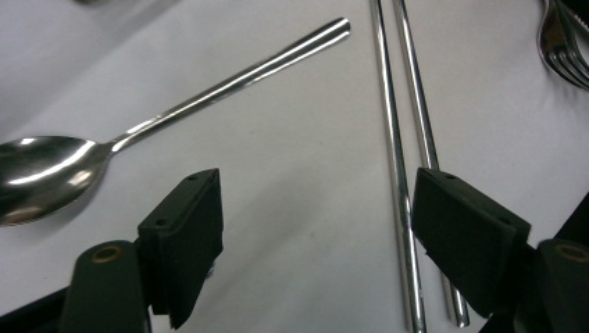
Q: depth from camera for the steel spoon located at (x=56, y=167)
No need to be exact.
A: The steel spoon located at (x=56, y=167) has a depth from the camera of 12 centimeters.
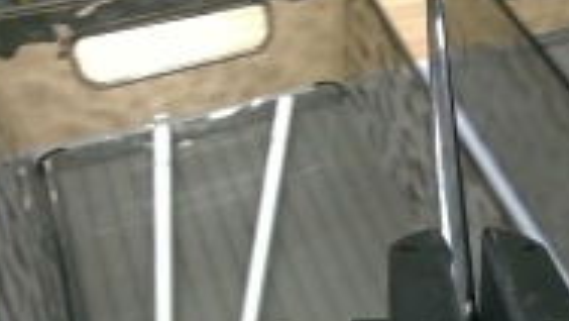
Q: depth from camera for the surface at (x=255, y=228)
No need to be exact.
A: The surface at (x=255, y=228) has a depth from the camera of 29 centimeters.
